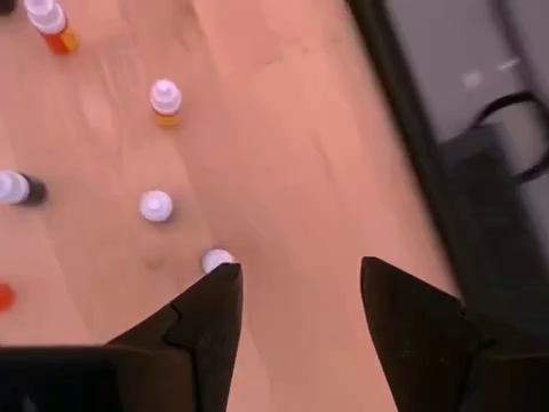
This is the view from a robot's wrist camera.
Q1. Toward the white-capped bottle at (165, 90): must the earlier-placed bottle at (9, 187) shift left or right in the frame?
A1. Right

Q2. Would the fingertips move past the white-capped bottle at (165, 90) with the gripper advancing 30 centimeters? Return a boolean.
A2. True

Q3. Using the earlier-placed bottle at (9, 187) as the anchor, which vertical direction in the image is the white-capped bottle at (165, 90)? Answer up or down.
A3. Up

